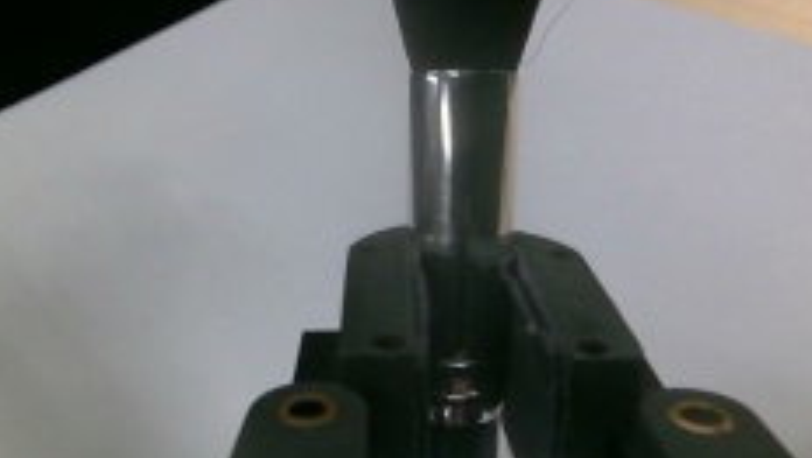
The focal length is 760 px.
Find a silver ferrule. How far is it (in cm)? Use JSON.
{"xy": [460, 99], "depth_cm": 7.9}
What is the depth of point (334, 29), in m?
0.466
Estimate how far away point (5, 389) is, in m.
0.296
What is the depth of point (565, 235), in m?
0.295
